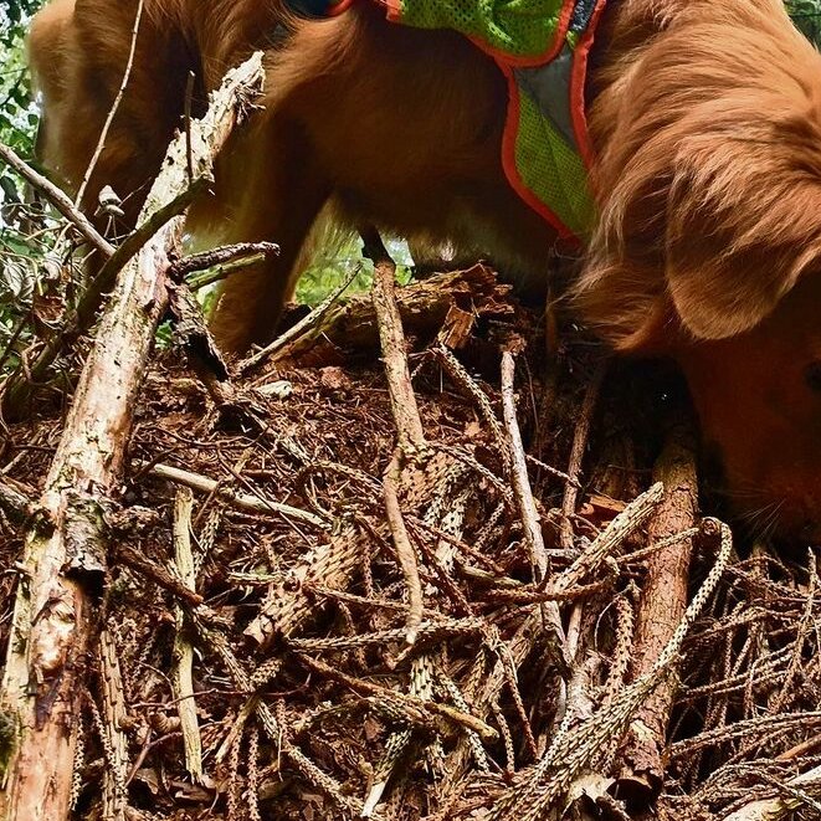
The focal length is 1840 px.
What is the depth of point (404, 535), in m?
1.02
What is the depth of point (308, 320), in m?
1.36
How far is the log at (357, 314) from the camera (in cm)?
132.1
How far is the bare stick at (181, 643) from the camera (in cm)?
99.5
